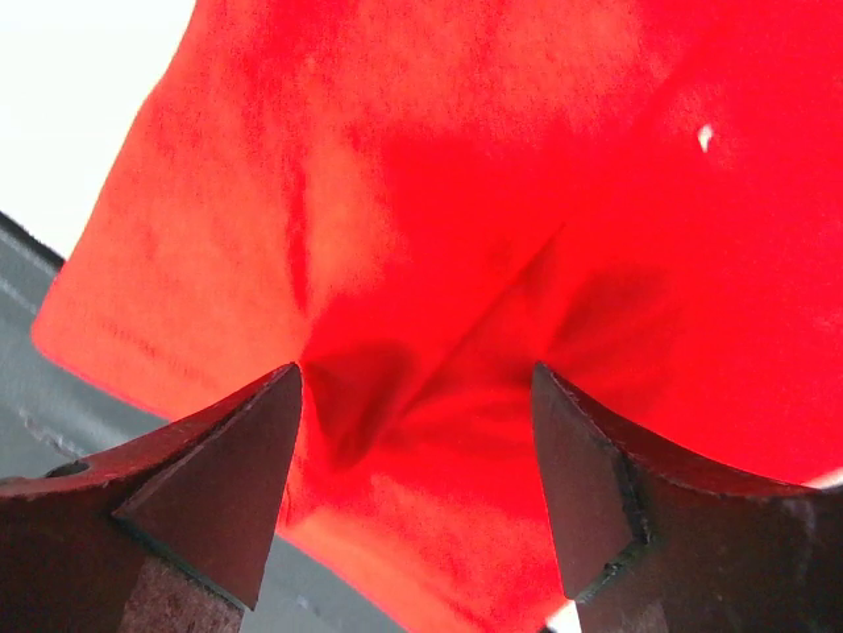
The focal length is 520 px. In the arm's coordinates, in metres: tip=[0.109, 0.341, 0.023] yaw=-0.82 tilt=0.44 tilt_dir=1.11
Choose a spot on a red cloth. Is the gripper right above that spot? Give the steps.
Red cloth: at (411, 198)
Spot straight below the gripper: (416, 369)
Gap right in the picture ≈ -0.001 m
Gap up in the picture ≈ 0.050 m
Picture right, in the arm's axes = (cos(yaw), sin(yaw)) = (cos(-0.82), sin(-0.82)) = (0.682, -0.731)
Picture up, in the arm's axes = (-sin(yaw), cos(yaw)) = (0.731, 0.682)
Move = gap right × picture right + gap up × picture up = -0.001 × (0.682, -0.731) + 0.050 × (0.731, 0.682) = (0.036, 0.035) m
Target = tip + move = (0.109, 0.341) + (0.036, 0.035) = (0.145, 0.376) m
Distance to move = √(0.036² + 0.035²) = 0.050 m
Lined up (within 0.02 m)? 0.050 ≥ 0.02, so no
